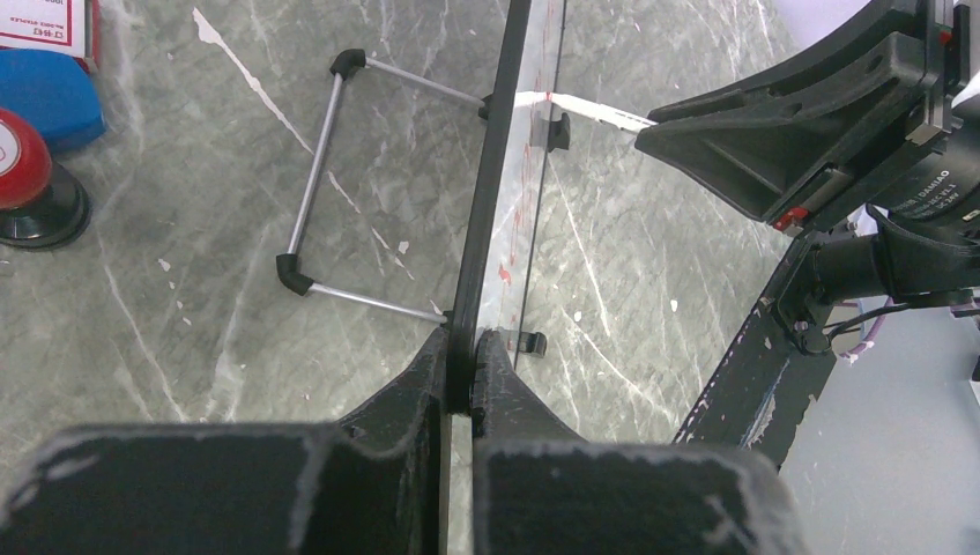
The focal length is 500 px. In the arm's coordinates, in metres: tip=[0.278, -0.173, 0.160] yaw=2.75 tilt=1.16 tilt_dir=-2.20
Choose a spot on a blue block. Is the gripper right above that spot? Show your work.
Blue block: pixel (49, 95)
Spot straight below the gripper: (346, 361)
Offset right in the image ≈ -0.144 m
Offset up in the image ≈ 0.111 m
Image right, in the arm's axes = (cos(yaw), sin(yaw)) = (cos(2.75), sin(2.75)) = (-0.924, 0.382)
Image up, in the arm's axes = (-sin(yaw), cos(yaw)) = (-0.382, -0.924)
Move = offset right × image right + offset up × image up = -0.144 × (-0.924, 0.382) + 0.111 × (-0.382, -0.924) = (0.091, -0.158) m
Goal = tip + move = (0.278, -0.173) + (0.091, -0.158) = (0.369, -0.331) m
Length of the move = √(0.091² + (-0.158)²) = 0.182 m
Lined up (within 0.02 m)? 0.182 ≥ 0.02, so no
